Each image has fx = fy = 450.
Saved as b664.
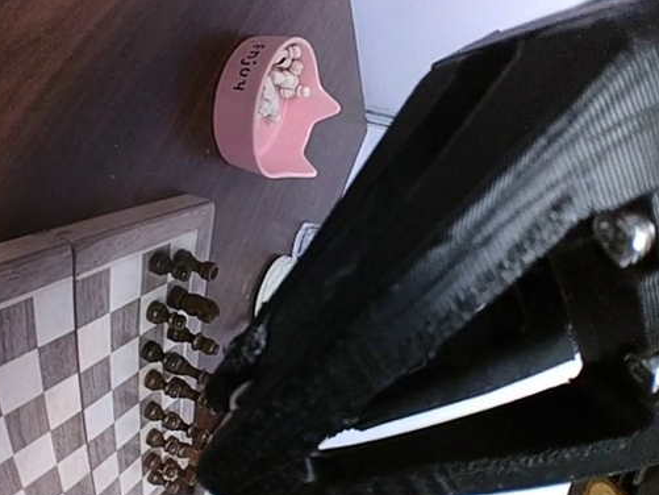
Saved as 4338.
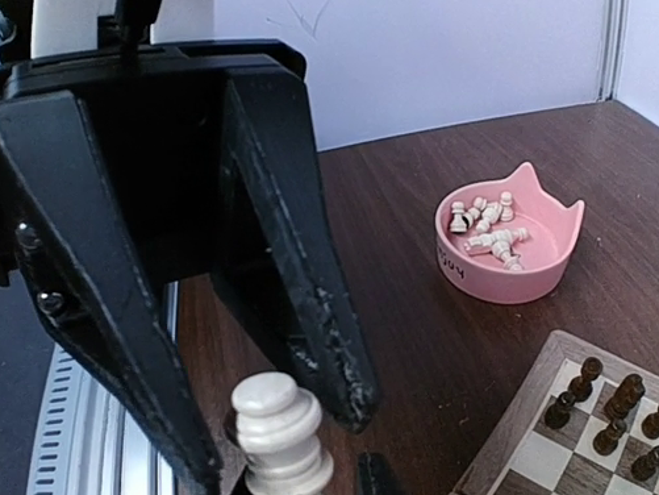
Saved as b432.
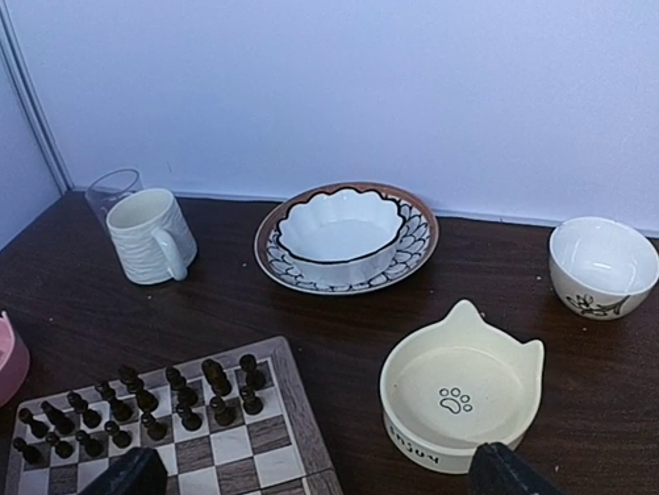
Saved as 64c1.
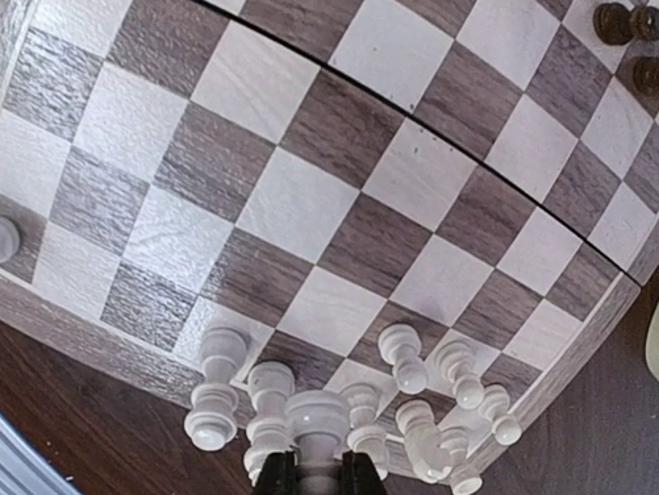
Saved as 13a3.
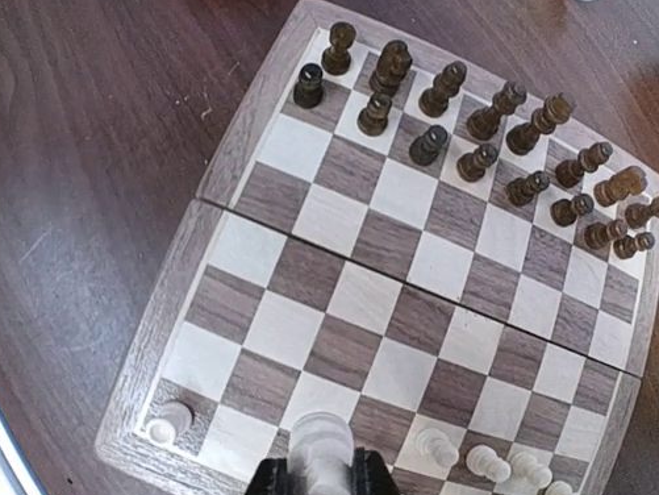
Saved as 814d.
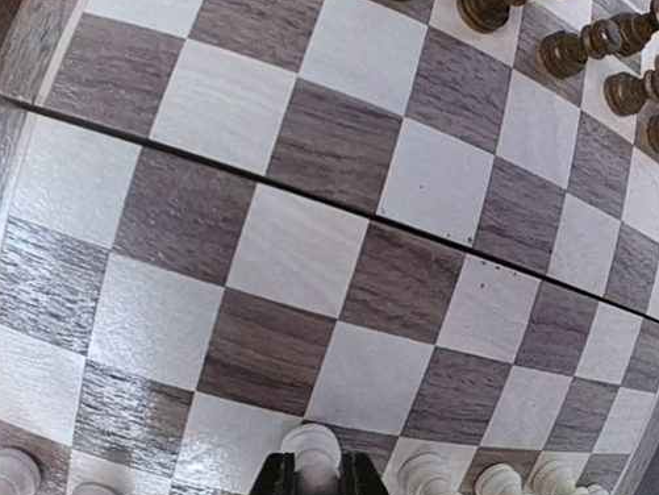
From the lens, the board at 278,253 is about 112 millimetres away.
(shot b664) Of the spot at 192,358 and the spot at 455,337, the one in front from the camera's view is the spot at 455,337.
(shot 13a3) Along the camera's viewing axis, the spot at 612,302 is 235 millimetres out.
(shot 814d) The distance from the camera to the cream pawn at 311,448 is 104 millimetres.
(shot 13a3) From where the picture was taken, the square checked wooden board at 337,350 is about 211 millimetres away.
